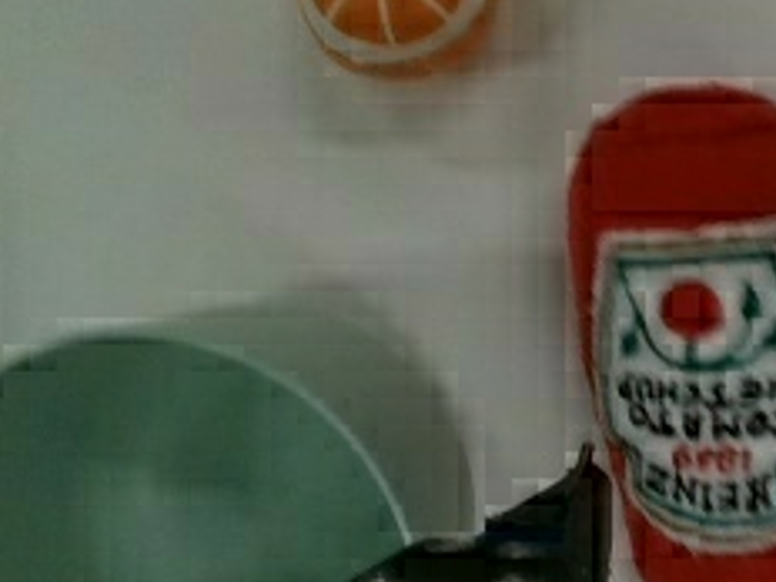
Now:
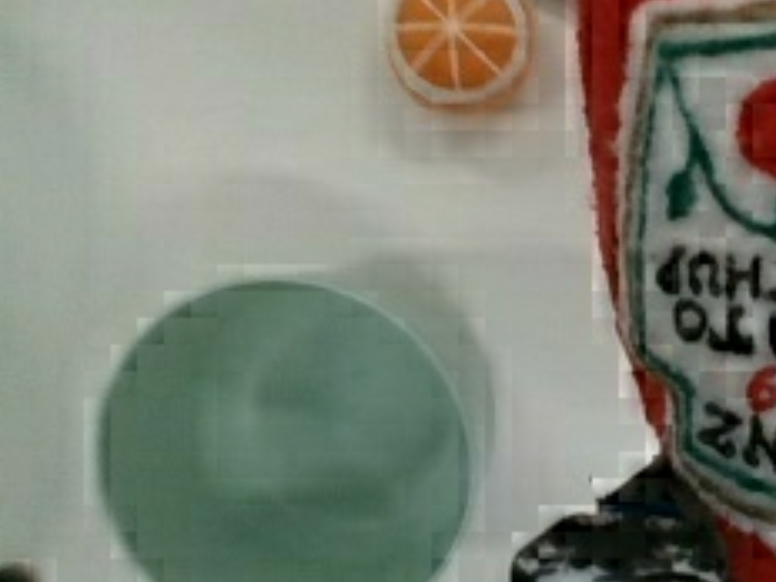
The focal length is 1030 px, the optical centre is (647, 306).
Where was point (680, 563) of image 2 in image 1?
on the gripper
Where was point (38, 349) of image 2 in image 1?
out of view
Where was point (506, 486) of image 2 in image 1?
hidden
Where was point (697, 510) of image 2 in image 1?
on the gripper
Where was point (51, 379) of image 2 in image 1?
out of view
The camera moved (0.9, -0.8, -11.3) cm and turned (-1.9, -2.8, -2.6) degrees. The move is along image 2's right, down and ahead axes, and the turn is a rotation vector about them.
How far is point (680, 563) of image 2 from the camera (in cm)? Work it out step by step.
In image 1: it moves with the camera, so can't triangulate
Depth by eye ~ 11.8 cm
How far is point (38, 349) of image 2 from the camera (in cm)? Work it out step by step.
In image 1: out of view, so can't triangulate
Depth by eye ~ 38.7 cm
